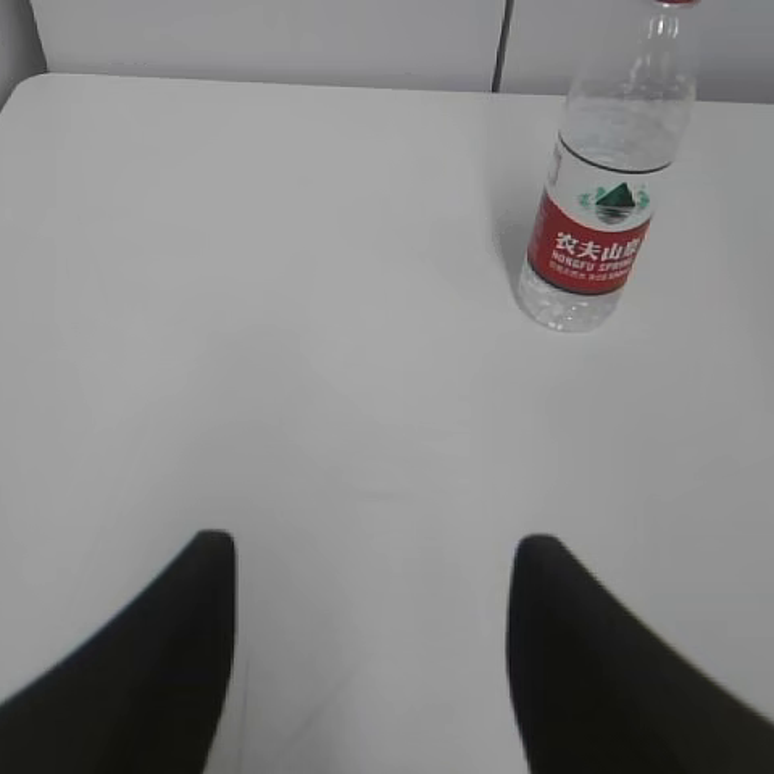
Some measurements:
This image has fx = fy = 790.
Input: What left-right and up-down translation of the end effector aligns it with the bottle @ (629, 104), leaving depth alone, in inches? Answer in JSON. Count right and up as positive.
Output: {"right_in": 4.9, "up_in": 2.1}
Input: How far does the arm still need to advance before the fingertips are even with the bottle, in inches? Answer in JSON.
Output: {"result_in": 12.4}
